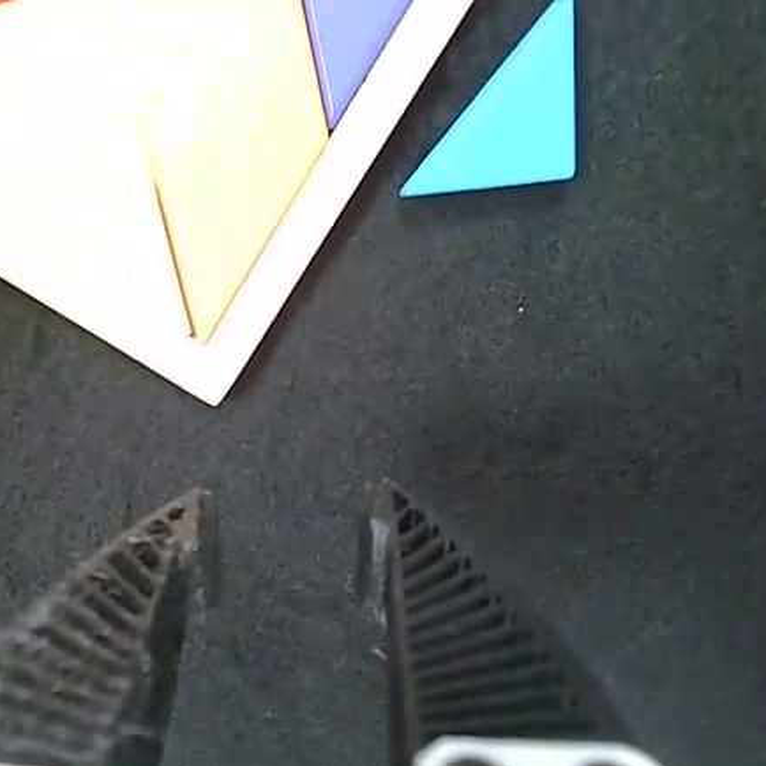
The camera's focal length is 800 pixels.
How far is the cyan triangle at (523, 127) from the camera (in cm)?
16.0
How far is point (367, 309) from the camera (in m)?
0.17
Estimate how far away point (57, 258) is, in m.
0.17
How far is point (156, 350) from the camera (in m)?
0.18
